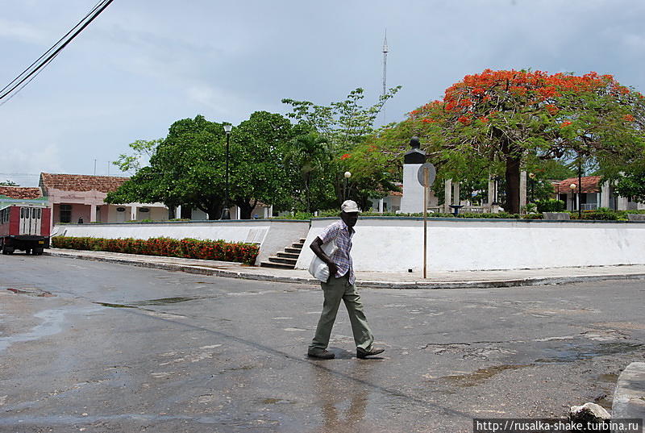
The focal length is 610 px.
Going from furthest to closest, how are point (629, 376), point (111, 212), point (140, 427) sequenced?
point (111, 212) → point (629, 376) → point (140, 427)

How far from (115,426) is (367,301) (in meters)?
7.65

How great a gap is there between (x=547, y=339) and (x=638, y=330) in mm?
1670

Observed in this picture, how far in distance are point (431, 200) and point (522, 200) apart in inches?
1167

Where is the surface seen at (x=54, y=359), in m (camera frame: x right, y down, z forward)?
(-2.89, 1.54, 6.59)

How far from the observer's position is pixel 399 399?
201 inches

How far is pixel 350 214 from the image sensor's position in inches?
270

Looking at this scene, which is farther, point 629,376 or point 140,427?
point 629,376

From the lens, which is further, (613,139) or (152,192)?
(152,192)

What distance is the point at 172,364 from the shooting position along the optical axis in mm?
6352

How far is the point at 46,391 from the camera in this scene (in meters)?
5.29

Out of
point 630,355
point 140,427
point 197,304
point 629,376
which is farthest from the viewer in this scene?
point 197,304

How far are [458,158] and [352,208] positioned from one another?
52.9 feet

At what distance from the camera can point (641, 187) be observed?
145 ft

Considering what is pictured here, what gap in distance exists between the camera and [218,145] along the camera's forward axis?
127 ft

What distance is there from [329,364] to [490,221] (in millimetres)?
13066

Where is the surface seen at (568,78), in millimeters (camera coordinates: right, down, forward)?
(9713, -5437, 24094)

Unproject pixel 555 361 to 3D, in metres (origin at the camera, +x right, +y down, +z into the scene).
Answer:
(2.49, 1.55, 6.52)

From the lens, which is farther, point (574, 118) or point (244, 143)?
point (244, 143)

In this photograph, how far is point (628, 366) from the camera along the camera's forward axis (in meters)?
6.03

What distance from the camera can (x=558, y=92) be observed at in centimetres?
2312

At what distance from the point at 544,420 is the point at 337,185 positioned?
121 ft

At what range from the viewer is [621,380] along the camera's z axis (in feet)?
17.7
